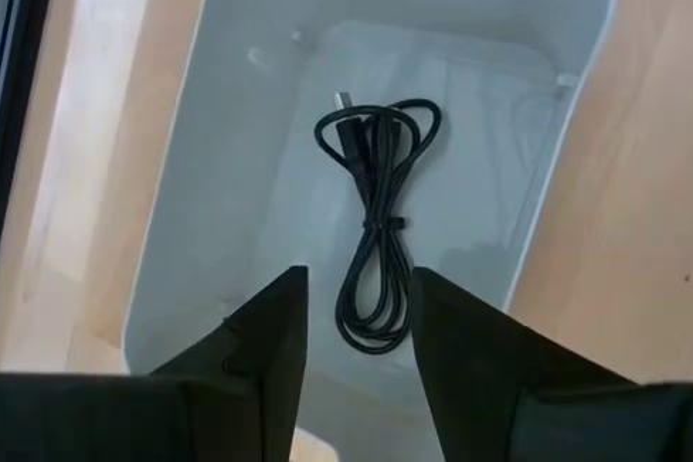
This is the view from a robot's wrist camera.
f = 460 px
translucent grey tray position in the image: (200, 165)
